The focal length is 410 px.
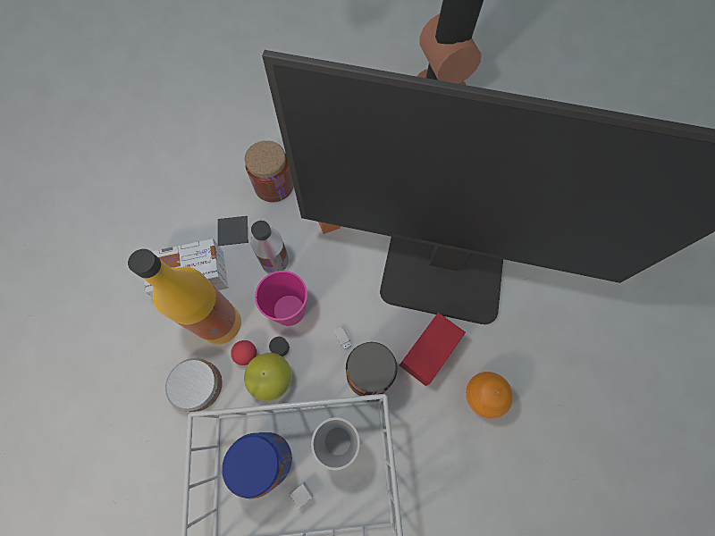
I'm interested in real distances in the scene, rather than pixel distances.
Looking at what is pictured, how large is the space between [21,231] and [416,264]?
0.778 meters

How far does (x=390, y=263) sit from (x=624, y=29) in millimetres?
882

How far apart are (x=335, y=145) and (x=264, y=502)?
55.1cm

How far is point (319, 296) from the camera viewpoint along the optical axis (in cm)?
76.9

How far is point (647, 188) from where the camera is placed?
443mm

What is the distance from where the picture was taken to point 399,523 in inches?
20.50

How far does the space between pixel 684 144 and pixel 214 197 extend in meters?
0.755

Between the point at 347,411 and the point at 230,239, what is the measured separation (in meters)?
0.393

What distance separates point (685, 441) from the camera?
2.247ft

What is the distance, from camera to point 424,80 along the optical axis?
382 mm

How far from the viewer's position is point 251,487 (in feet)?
1.806

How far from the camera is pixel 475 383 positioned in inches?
26.11

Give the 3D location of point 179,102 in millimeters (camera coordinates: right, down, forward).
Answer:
(-404, -376, 932)

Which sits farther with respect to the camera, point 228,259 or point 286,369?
point 228,259

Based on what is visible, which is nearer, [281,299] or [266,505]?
[266,505]

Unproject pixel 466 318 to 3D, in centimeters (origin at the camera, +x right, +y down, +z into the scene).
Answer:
(19.7, 9.2, 74.7)

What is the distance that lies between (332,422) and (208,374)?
0.225 meters

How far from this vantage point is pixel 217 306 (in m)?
0.619

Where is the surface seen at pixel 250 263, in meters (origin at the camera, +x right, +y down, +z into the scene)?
(-0.205, -0.008, 0.791)

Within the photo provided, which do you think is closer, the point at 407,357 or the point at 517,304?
the point at 407,357

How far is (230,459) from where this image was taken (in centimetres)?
56.2
